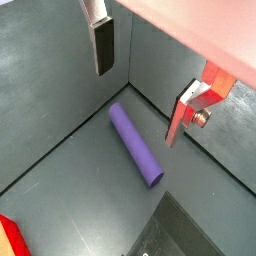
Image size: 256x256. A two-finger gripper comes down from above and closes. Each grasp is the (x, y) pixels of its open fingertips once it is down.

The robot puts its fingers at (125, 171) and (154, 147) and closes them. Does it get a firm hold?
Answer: Yes

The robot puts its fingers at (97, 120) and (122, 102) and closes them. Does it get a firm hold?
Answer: No

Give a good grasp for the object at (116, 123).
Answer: [[115, 147], [141, 131]]

